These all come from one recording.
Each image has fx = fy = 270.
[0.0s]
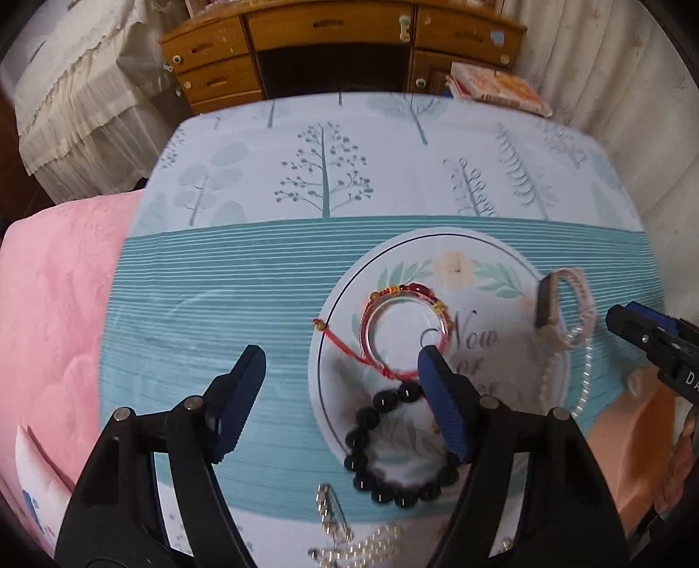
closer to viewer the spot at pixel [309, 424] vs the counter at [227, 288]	the spot at pixel [309, 424]
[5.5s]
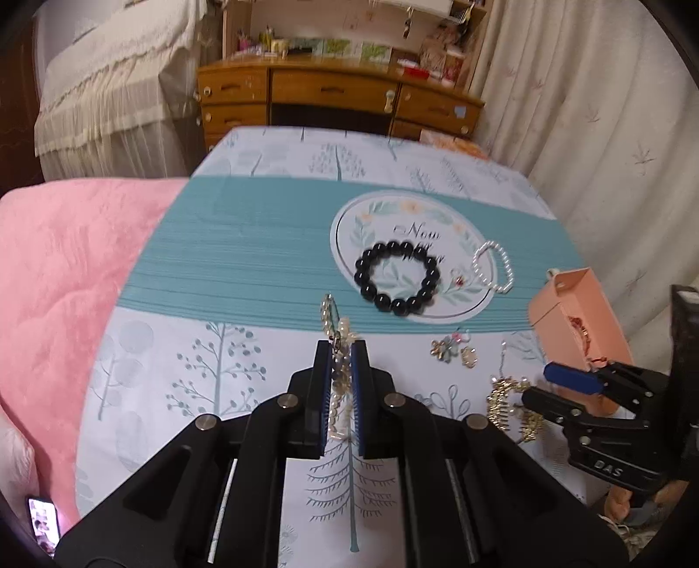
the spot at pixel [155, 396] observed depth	16.4 cm
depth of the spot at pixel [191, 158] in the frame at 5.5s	110.0 cm
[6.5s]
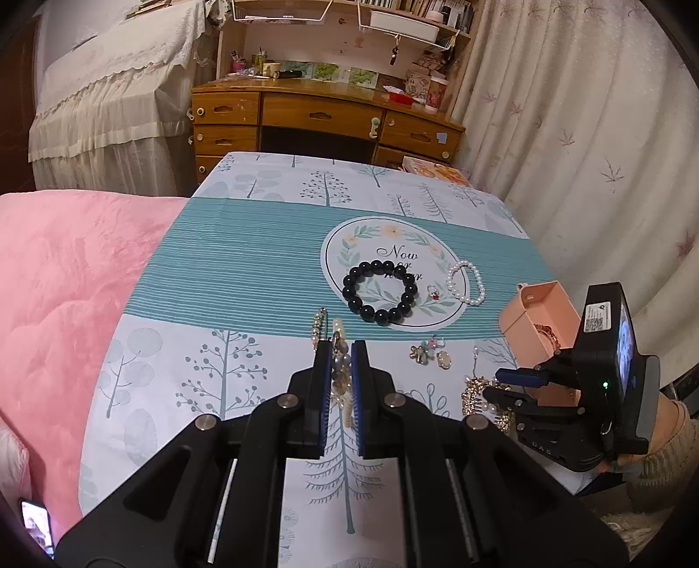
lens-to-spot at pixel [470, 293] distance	33.7 cm
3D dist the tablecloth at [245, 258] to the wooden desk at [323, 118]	90.2 cm
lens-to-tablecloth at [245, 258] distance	31.2 cm
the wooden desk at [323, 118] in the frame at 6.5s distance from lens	96.7 cm
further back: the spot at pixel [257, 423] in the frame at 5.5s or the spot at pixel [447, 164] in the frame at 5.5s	the spot at pixel [447, 164] in the frame at 5.5s
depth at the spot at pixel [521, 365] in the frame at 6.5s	26.2 cm
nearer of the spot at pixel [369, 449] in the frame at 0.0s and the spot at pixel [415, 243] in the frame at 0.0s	the spot at pixel [369, 449] in the frame at 0.0s
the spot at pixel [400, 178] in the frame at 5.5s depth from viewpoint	39.7 cm
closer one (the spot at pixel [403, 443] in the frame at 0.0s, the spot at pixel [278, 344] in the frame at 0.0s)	the spot at pixel [403, 443] in the frame at 0.0s
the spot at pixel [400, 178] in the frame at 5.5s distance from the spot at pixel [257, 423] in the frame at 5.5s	40.1 cm
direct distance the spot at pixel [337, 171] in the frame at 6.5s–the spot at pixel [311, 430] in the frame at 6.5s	51.4 cm
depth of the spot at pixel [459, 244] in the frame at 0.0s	19.7 cm
